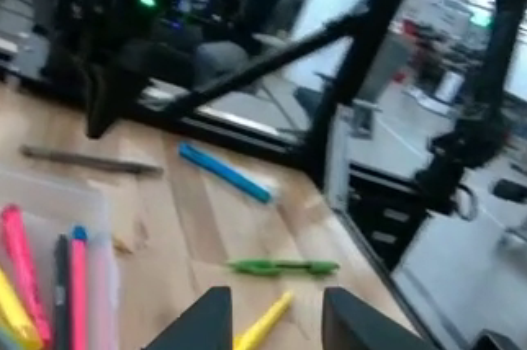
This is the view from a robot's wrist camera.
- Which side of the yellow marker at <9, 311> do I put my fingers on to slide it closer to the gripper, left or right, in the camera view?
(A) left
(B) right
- (A) left
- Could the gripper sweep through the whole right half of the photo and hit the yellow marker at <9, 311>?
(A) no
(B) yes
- (A) no
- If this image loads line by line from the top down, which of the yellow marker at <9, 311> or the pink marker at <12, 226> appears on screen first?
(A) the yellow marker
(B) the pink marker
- (B) the pink marker
